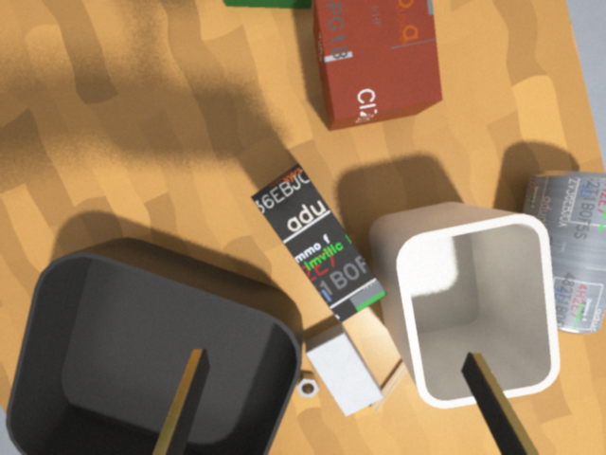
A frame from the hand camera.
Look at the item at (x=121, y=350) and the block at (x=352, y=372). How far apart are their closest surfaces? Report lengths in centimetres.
0.5 centimetres
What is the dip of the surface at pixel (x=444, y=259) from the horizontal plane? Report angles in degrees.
0°
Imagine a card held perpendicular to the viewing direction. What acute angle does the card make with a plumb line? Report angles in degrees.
80°
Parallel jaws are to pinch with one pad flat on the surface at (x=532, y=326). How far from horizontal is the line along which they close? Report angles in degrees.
0°
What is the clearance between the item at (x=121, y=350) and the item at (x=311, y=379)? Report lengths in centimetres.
1.2 centimetres
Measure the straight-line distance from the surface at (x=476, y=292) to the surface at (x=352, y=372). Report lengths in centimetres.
13.9 centimetres
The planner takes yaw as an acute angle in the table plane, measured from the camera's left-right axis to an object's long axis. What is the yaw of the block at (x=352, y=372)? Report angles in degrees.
59°
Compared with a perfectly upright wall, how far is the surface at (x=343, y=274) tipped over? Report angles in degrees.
90°
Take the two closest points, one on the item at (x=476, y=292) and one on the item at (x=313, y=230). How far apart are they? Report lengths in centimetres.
0.4 centimetres
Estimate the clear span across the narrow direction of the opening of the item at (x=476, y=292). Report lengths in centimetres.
8.5 centimetres
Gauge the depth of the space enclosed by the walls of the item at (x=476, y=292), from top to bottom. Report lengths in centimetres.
8.9 centimetres
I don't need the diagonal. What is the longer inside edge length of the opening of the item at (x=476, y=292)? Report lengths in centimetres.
11.5 centimetres
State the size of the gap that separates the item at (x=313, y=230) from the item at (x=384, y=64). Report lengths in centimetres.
3.9 centimetres
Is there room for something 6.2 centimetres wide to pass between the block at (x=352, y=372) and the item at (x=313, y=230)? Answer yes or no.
No
